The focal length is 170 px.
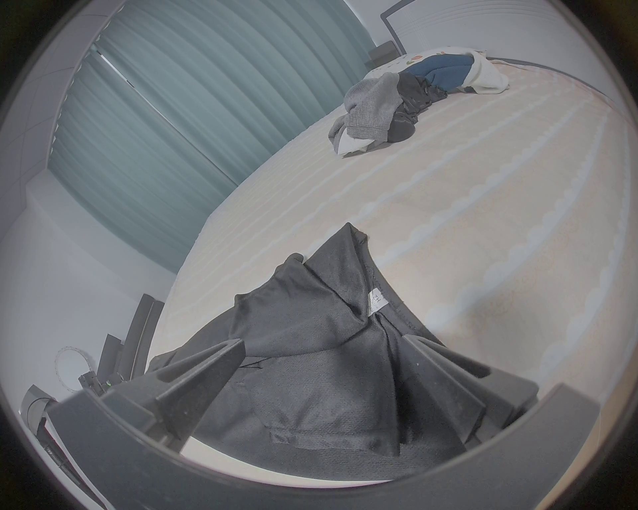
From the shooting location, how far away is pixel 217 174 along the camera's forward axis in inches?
51.21

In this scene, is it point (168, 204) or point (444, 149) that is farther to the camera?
point (168, 204)

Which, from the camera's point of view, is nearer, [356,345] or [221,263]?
[356,345]

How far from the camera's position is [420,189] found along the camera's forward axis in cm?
18.3

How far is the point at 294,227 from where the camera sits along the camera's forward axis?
0.302 meters

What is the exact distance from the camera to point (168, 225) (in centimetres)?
147.7

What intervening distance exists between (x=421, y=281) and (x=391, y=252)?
44 mm

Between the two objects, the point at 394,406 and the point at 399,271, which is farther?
the point at 399,271

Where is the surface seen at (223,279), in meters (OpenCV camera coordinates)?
(-0.222, 0.055, 0.369)

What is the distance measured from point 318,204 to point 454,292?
0.247 metres

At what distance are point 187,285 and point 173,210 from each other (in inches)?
54.49

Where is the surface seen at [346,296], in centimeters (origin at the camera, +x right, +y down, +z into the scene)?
(2.7, 3.9, 16.1)

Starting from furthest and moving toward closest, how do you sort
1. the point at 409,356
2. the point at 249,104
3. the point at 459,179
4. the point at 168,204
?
the point at 168,204
the point at 249,104
the point at 459,179
the point at 409,356

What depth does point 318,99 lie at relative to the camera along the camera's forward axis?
1.063 meters

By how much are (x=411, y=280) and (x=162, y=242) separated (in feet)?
7.913

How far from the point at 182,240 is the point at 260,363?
2113 millimetres

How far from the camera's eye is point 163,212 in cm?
137.0

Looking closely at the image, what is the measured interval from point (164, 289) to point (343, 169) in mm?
2549

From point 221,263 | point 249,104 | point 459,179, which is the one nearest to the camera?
point 459,179

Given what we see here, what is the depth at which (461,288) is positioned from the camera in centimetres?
10.9

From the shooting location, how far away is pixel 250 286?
28.2 centimetres

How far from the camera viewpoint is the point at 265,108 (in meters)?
1.041

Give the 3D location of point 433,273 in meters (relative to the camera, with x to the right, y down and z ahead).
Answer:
(0.098, 0.015, 0.129)
